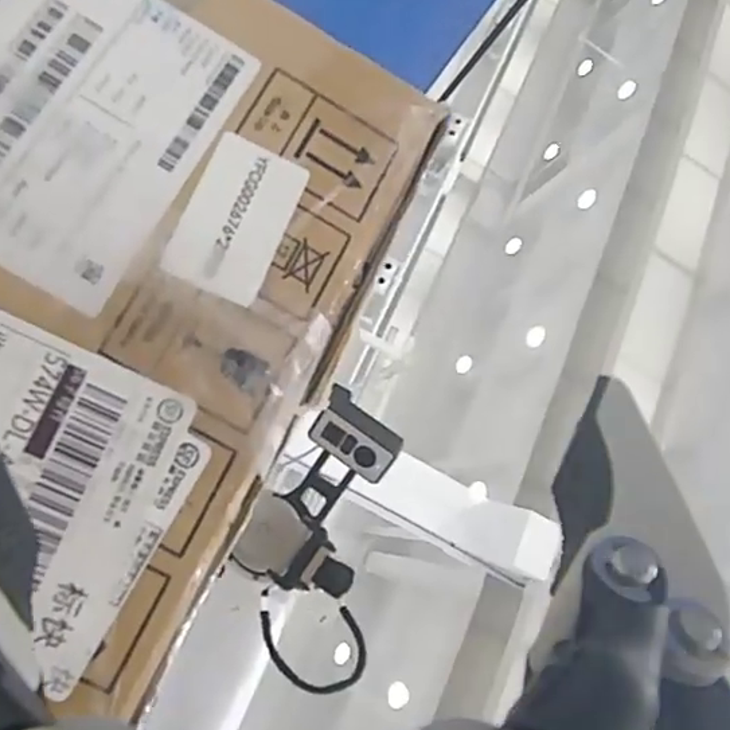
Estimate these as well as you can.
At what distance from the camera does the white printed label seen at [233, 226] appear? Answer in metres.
About 0.197 metres.
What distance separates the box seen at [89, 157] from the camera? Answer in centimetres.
About 18.5 centimetres.
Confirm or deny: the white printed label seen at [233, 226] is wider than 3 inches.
No.
